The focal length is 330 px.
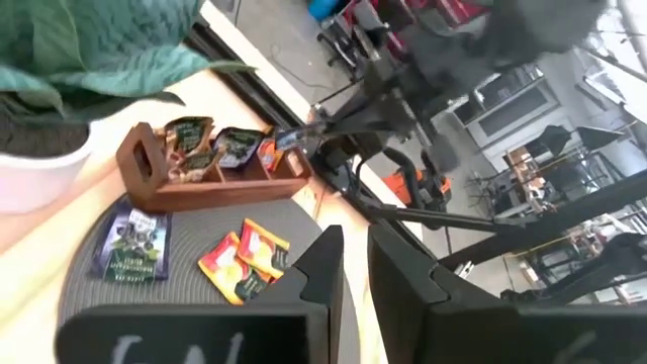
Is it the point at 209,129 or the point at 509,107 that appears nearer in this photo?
the point at 209,129

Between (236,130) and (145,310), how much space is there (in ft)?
1.218

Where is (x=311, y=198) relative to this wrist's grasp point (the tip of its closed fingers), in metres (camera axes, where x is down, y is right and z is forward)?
(0.005, -0.035, 0.468)

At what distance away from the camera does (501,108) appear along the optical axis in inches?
201.40

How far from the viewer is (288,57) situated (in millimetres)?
2926

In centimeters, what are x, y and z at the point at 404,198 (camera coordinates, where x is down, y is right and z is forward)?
(9.1, 52.1, 217.2)

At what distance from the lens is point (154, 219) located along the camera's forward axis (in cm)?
33.3

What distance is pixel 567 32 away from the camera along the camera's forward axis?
0.753 feet

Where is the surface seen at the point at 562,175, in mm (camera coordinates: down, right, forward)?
(-125, 3097, 4247)

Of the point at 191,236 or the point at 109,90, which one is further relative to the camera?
the point at 191,236

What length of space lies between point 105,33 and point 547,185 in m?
5.183

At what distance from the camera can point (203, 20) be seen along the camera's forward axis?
570 millimetres

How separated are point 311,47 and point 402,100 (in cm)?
347.2

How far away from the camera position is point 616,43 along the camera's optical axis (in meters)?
4.003

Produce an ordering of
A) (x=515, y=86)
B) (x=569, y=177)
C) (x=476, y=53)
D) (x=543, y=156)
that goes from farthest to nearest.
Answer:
(x=515, y=86), (x=543, y=156), (x=569, y=177), (x=476, y=53)

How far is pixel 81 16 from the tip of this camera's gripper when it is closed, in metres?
0.225

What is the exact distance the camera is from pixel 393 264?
0.252 ft

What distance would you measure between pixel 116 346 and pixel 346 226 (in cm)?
58.3

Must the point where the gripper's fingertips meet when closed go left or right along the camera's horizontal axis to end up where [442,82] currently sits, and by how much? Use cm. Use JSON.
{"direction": "right", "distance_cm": 9.4}

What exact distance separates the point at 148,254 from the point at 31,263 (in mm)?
85

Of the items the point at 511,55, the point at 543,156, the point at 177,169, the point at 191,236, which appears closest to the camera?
the point at 511,55

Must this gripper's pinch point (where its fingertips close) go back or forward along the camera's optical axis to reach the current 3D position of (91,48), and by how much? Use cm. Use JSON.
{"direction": "forward", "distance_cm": 10.4}

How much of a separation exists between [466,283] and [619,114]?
579.5 cm

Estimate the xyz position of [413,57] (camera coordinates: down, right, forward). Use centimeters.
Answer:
(-11.4, 7.8, 29.2)

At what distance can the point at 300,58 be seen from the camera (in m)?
3.128

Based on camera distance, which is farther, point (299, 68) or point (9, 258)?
point (299, 68)

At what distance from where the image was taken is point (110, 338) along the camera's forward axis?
0.034 m
